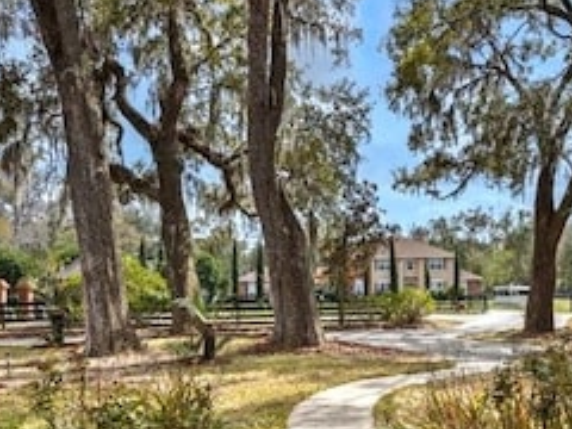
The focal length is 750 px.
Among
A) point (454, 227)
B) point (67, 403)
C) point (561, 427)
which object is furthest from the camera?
point (454, 227)

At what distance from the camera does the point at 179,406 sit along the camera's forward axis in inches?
182

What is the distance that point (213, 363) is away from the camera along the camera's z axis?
10.9m

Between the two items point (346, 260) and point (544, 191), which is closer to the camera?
point (544, 191)

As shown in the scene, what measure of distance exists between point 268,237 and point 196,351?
7.35 feet

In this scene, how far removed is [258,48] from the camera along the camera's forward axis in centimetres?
1237

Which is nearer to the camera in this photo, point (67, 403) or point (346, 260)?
point (67, 403)

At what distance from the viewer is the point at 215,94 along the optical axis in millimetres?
18623

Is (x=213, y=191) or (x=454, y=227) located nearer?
(x=213, y=191)

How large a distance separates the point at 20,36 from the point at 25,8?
0.55 m

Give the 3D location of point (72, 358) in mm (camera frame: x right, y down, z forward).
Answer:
(-3087, 2140, 11091)

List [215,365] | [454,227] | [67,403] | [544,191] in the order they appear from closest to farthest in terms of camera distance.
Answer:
1. [67,403]
2. [215,365]
3. [544,191]
4. [454,227]

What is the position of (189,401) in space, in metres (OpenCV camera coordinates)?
(-0.61, 1.21, 4.76)

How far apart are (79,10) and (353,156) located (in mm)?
13110

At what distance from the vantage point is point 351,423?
6.35 metres

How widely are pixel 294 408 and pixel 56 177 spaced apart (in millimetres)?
11963

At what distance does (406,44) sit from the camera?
53.7 ft

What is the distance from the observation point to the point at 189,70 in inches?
687

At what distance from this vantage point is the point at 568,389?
13.5ft

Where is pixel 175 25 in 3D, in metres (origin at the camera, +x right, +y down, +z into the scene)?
(-2.21, -3.81, 16.33)

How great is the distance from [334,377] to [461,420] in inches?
201

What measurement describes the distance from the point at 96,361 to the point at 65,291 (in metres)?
9.91

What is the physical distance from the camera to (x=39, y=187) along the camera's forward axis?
22.9m
